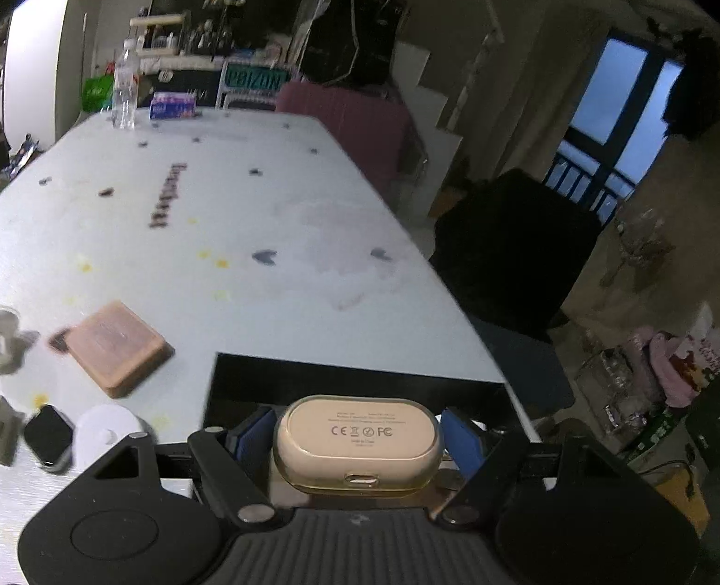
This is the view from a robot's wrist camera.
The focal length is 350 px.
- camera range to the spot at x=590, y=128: 198.7 centimetres.
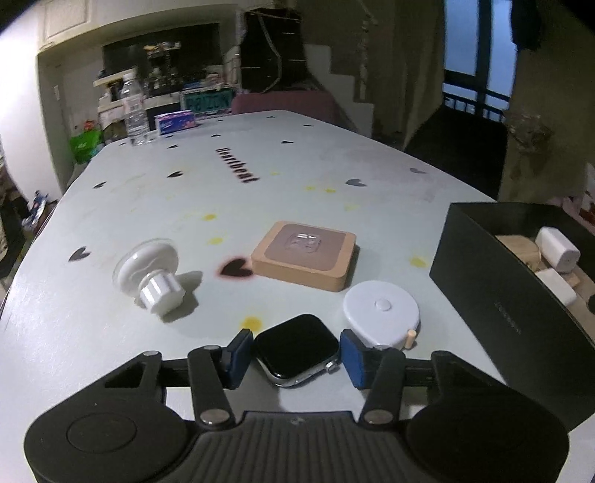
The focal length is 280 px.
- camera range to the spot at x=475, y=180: 92.9 centimetres.
